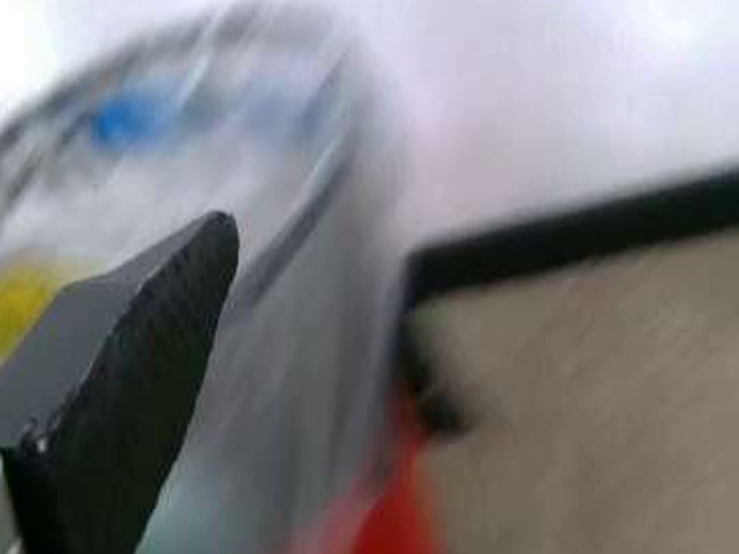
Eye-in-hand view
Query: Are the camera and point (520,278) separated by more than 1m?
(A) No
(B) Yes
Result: A
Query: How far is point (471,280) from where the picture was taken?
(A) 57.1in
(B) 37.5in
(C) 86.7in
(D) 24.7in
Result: D
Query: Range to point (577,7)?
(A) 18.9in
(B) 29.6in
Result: A
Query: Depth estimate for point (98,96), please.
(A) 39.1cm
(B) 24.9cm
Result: A
